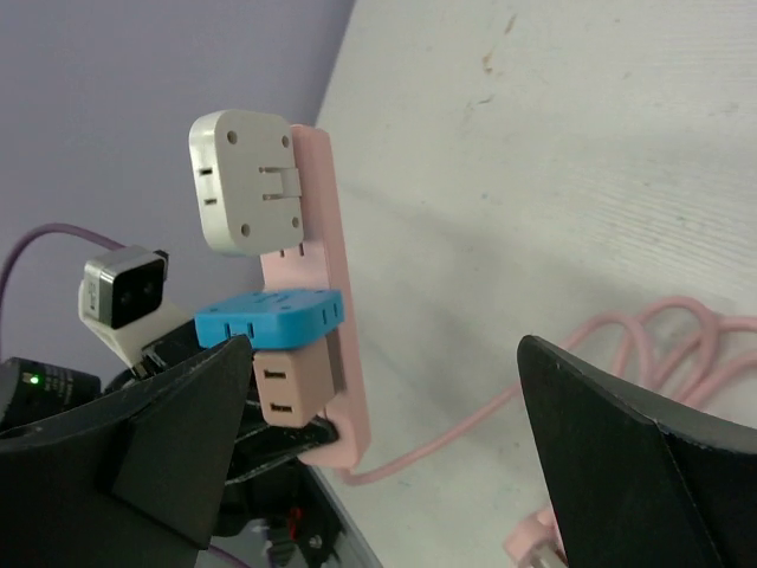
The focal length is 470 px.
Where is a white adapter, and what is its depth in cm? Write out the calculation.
Pixel: (240, 148)
Edges: (236, 110), (259, 255)
Span in the image = sqrt((259 - 236)^2 + (255 - 110)^2) = 147 px
True span ≈ 6.4 cm
Distance = focal length * true span / span in the image = 470 * 6.4 / 147 = 20.5 cm
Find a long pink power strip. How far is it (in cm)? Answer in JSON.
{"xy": [316, 263], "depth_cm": 25.0}
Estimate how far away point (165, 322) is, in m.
0.312
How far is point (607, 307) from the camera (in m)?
0.307
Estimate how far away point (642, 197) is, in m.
0.299
